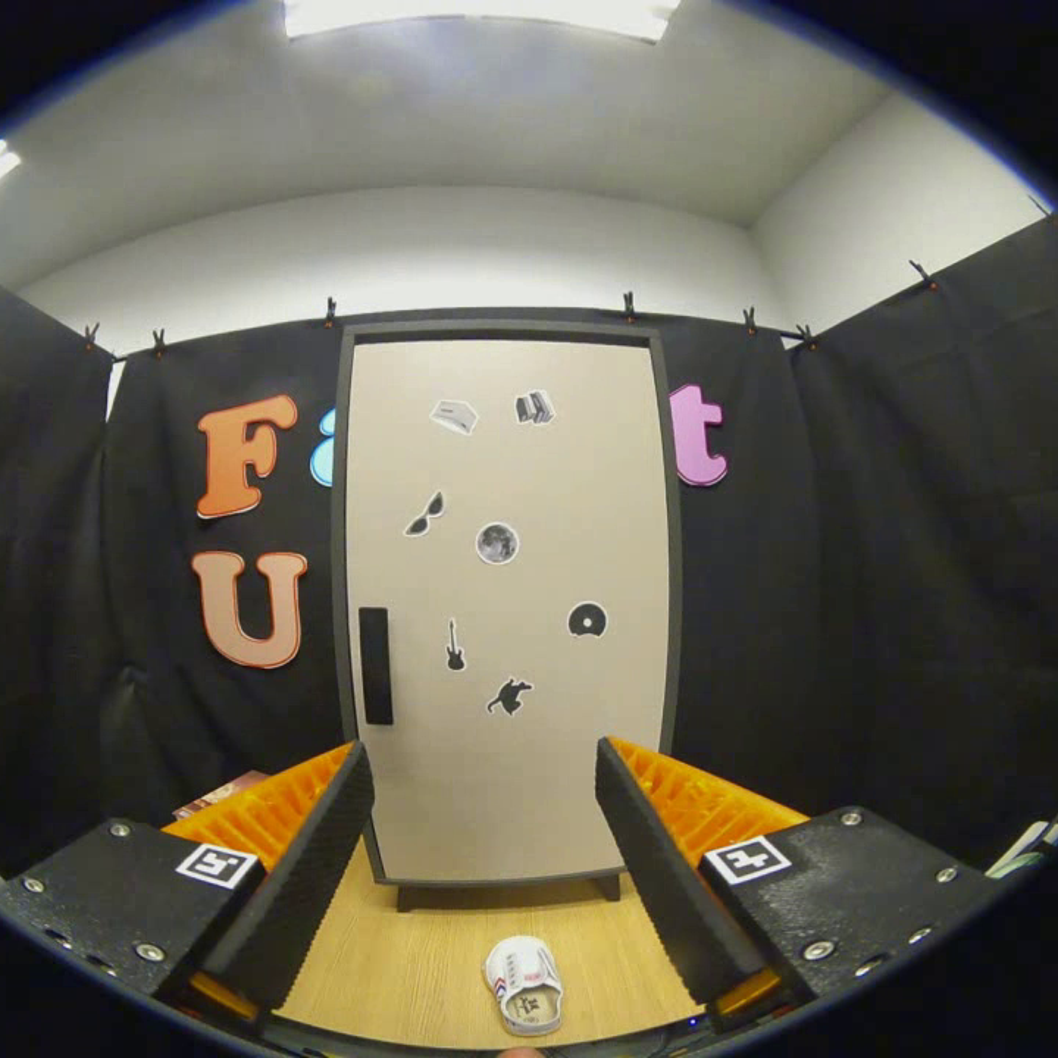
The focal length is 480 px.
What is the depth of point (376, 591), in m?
0.49
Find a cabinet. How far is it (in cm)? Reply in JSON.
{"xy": [506, 617], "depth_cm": 49.7}
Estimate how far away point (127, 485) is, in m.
0.97
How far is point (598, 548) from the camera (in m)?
0.50
